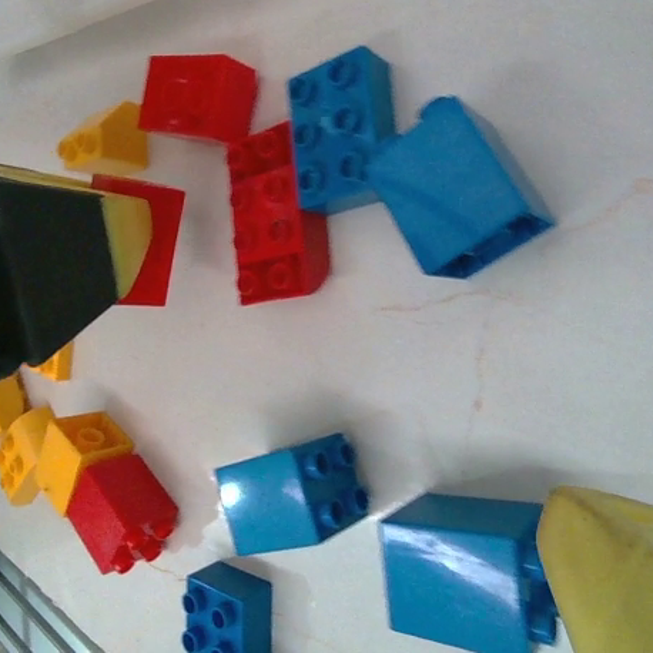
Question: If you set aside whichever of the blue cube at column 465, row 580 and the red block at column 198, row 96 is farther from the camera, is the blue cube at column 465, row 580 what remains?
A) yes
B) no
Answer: A

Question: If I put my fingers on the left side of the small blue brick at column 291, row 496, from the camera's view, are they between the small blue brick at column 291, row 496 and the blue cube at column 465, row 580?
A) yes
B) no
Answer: B

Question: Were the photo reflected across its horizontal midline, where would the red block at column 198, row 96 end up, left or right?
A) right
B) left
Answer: B

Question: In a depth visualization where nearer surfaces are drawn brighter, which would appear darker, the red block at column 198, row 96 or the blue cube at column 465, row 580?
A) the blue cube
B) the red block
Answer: B

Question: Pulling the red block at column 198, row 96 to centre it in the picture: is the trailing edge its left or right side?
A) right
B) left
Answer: B

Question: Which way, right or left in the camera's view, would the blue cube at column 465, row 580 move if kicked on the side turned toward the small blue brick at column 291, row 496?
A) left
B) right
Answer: B

